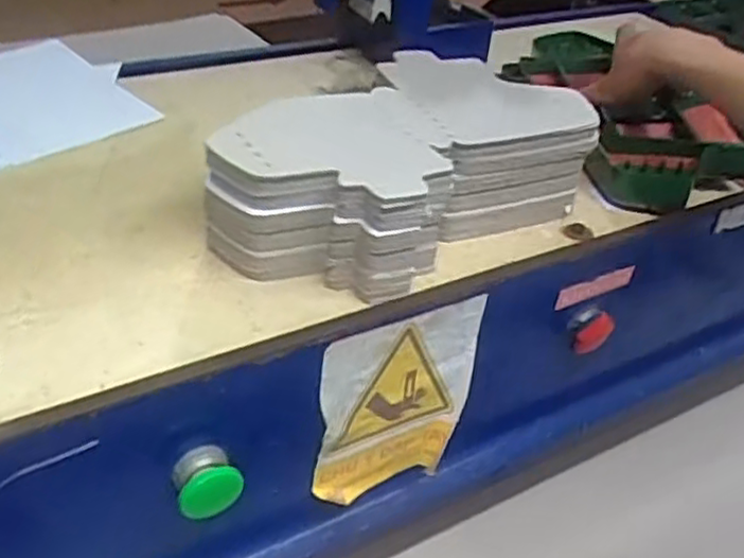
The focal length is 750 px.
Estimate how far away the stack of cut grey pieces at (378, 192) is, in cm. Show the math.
Endpoints: (209, 247), (588, 103)
True span: about 30.5 cm
Span in the image = sqrt((588 - 209)^2 + (247 - 103)^2) = 405 px
Distance = focal length * true span / span in the image = 750 * 30.5 / 405 = 56.5 cm
